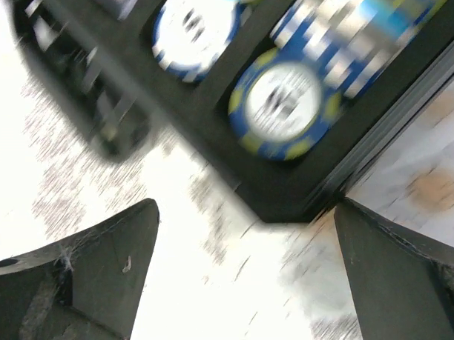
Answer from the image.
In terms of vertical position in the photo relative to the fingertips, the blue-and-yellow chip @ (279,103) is further up.
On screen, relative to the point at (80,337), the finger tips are higher.
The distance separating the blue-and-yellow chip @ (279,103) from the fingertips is 0.05 metres.
